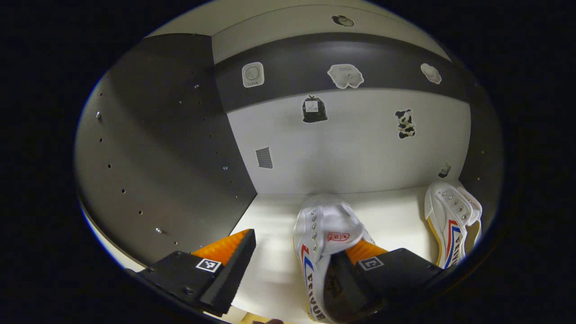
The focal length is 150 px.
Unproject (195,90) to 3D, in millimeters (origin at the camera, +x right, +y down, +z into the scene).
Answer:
(-135, -121, 152)

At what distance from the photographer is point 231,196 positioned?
0.229 m

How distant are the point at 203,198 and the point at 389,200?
1.002ft

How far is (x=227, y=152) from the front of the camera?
0.757ft

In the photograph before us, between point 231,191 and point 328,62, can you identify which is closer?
point 328,62

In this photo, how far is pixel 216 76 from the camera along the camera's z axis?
0.595 feet

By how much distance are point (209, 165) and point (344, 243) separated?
202 mm

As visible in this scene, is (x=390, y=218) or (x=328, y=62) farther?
(x=390, y=218)

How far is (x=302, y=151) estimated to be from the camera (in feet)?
0.749

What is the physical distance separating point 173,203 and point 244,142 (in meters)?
0.165

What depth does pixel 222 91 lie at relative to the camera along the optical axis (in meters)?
0.197

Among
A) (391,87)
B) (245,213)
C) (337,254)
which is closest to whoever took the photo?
(337,254)

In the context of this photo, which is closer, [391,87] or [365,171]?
[391,87]

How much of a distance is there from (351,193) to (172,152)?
298 millimetres

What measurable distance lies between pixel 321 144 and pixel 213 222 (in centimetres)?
21.4

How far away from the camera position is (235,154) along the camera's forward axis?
24.9 cm

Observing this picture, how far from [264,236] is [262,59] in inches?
12.18

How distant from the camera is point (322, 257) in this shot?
0.318ft

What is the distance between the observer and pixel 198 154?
17.0 cm

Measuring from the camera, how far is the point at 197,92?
0.157 meters

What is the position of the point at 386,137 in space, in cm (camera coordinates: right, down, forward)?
(14.8, -4.4, 17.5)

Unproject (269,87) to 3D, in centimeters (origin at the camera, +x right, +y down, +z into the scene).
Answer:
(-2.6, -12.3, 18.0)

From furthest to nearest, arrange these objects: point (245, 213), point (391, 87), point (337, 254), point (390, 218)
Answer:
point (245, 213), point (390, 218), point (391, 87), point (337, 254)
